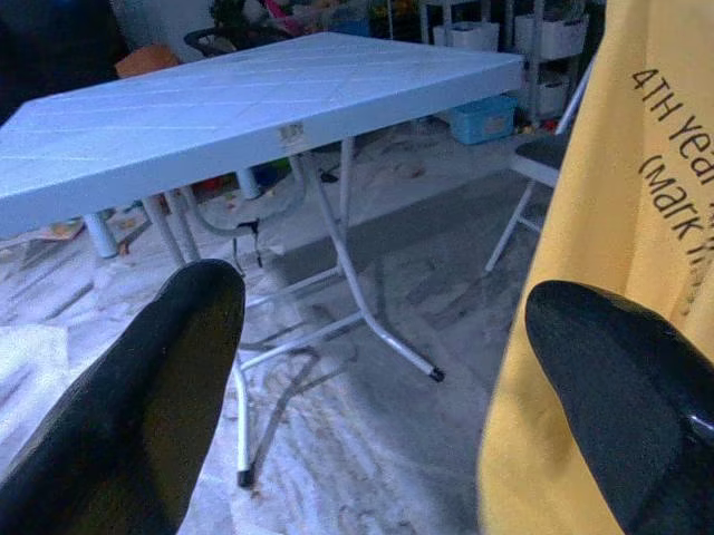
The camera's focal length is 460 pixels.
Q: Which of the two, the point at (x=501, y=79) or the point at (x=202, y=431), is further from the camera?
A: point at (x=501, y=79)
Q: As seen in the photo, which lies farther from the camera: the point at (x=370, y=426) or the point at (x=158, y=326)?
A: point at (x=370, y=426)
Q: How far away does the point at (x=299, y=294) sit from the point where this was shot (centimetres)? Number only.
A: 134.1
